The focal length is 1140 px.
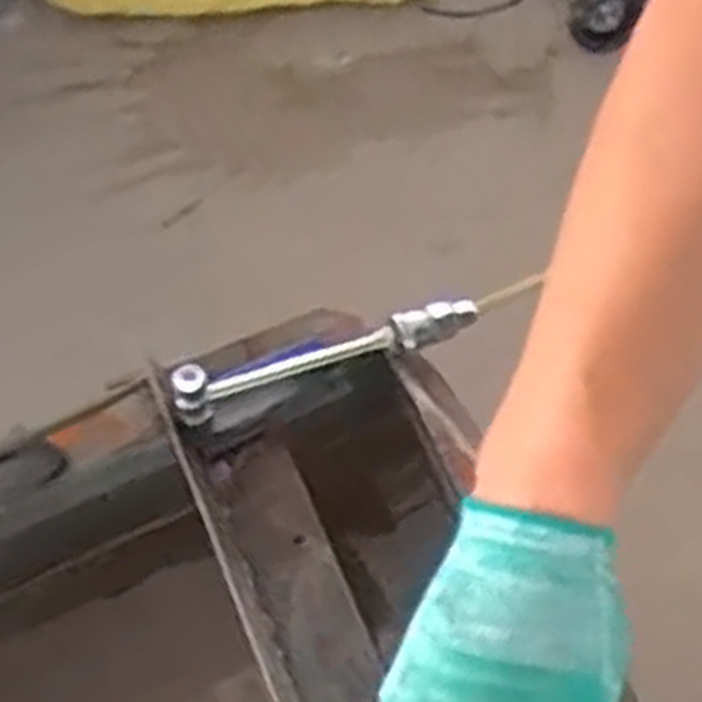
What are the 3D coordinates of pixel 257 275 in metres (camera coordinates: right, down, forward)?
(-0.133, -0.110, 1.757)

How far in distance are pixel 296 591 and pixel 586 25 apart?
1.219 meters

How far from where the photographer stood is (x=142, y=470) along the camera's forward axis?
2.234 ft

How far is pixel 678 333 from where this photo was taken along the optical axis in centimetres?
39.9

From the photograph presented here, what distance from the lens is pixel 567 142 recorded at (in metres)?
1.778

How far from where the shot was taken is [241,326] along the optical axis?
1.807m

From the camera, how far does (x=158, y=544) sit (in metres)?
0.753

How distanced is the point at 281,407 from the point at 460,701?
289 mm

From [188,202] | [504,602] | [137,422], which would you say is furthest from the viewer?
[188,202]

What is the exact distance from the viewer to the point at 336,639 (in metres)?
0.574

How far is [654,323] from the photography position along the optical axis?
1.295 feet

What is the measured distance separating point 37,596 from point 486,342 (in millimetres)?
318

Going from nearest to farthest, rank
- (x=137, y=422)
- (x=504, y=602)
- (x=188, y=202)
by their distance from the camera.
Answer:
(x=504, y=602), (x=137, y=422), (x=188, y=202)

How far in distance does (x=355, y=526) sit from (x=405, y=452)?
0.198ft

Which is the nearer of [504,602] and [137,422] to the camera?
[504,602]

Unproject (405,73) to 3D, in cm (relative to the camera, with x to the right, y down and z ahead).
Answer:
(8.5, -40.3, 170.4)

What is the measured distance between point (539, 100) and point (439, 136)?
0.170 meters

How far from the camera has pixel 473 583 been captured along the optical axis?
15.46 inches

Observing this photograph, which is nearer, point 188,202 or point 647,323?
point 647,323

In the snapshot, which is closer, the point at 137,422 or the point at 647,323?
the point at 647,323

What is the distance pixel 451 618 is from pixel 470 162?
56.23 inches

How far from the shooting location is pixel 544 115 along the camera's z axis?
1753 millimetres

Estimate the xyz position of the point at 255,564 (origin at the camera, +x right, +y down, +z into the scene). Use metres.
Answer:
(-0.049, 0.112, 0.608)
